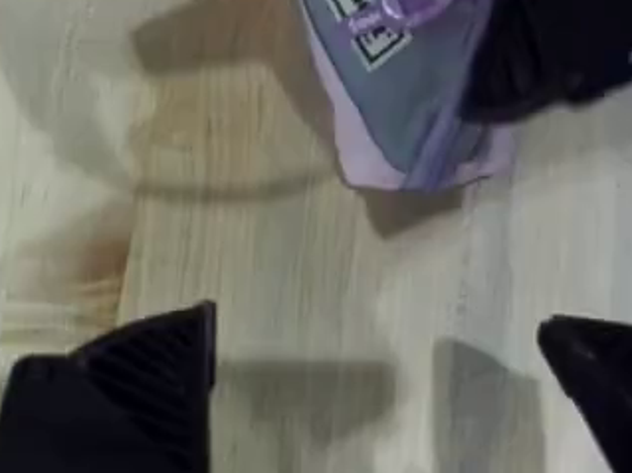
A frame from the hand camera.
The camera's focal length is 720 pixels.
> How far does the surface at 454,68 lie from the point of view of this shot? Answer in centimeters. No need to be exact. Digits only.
26
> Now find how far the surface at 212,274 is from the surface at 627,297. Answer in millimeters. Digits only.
174
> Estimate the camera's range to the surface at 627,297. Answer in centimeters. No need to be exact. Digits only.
32
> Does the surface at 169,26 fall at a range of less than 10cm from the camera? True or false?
False
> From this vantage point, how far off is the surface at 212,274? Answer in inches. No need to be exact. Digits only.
12
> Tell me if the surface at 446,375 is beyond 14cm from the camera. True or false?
True
